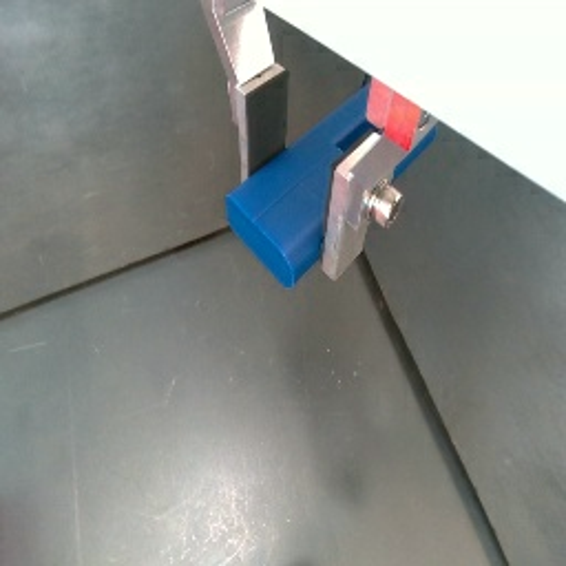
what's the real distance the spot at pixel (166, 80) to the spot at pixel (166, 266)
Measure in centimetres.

11.4

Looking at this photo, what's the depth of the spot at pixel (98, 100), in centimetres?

26.6

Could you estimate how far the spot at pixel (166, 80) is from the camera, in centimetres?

27.4

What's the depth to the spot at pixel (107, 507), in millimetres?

231

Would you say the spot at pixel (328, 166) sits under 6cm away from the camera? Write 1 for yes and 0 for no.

0

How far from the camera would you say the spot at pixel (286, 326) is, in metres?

0.280

